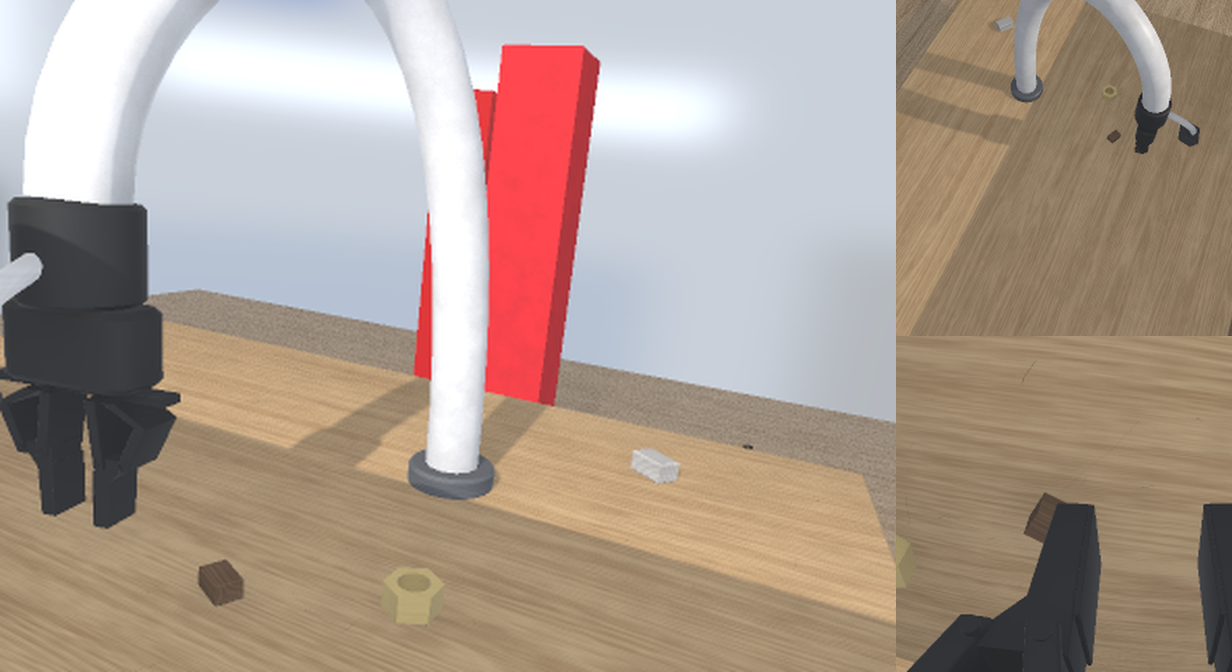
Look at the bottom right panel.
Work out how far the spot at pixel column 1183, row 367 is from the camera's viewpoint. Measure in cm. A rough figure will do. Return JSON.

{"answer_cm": 16}

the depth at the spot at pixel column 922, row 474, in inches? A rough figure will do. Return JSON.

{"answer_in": 9}

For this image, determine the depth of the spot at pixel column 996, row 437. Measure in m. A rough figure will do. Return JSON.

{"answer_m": 0.20}

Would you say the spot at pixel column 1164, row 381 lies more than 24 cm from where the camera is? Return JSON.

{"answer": false}

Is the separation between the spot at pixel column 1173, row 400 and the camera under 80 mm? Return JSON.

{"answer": false}

